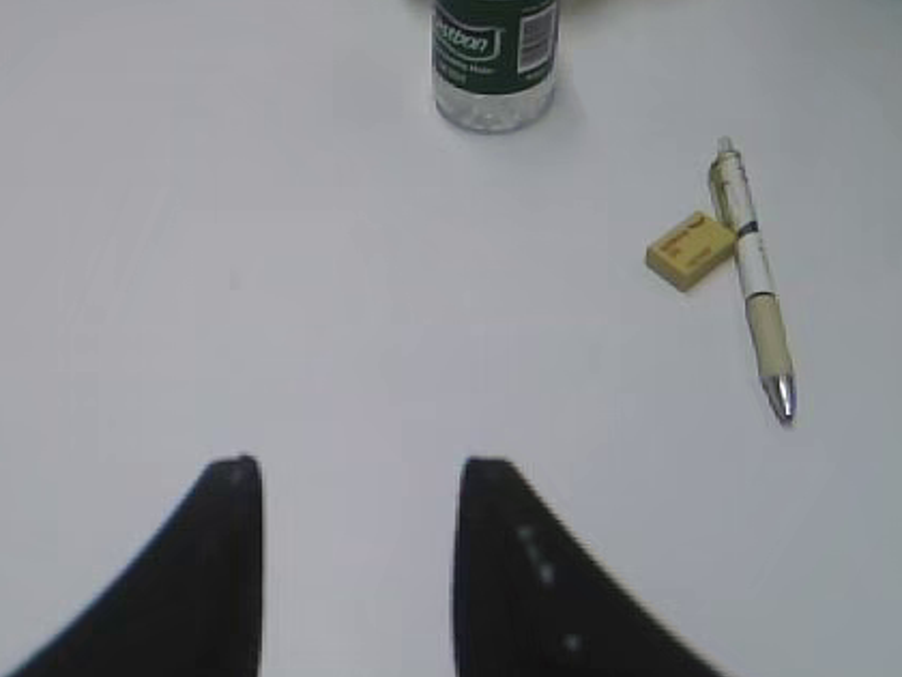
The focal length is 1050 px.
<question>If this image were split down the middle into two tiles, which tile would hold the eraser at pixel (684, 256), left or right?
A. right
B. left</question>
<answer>A.</answer>
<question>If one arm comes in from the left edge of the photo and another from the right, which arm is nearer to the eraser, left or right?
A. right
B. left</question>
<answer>A.</answer>
